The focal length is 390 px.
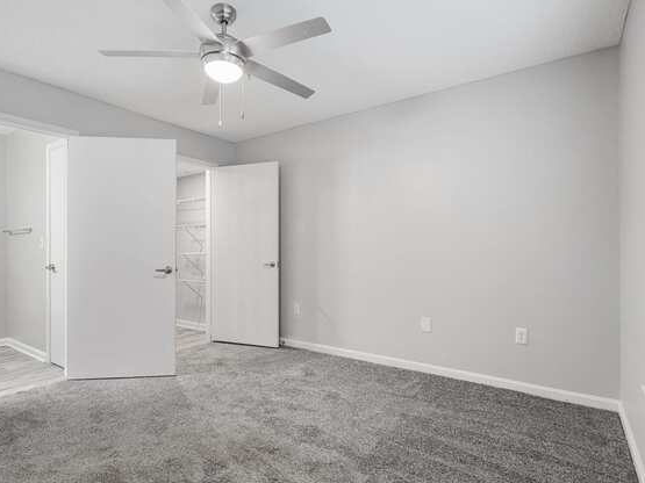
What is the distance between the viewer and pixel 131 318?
3.23 m

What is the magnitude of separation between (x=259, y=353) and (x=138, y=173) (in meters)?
2.08

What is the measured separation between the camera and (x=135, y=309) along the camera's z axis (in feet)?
10.6

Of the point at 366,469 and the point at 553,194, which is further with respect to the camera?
the point at 553,194

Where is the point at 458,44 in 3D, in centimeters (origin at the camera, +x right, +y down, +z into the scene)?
(89, -129, 264)

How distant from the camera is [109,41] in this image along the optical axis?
2.45m

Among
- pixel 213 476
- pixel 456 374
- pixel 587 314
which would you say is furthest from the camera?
pixel 456 374

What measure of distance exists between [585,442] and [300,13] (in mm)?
2858

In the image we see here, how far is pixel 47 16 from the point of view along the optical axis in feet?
7.11

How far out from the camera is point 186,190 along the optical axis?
564 centimetres

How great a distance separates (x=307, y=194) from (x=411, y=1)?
89.5 inches

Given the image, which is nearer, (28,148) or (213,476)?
(213,476)

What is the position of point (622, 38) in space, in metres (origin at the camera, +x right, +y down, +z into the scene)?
(1.85, -1.26, 2.56)

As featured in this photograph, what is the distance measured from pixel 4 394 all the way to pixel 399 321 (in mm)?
3182

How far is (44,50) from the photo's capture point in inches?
99.5

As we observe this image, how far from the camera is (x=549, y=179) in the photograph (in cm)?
290

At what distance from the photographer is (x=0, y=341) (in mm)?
4241

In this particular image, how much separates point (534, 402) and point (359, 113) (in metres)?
2.79

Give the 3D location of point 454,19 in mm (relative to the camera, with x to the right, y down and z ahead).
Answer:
(766, -1296, 2341)

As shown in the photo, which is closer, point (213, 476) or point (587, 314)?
point (213, 476)

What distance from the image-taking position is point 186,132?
4.25m

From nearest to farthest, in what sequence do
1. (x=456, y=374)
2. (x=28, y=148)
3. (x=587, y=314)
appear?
(x=587, y=314) → (x=456, y=374) → (x=28, y=148)

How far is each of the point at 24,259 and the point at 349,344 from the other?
3.60m
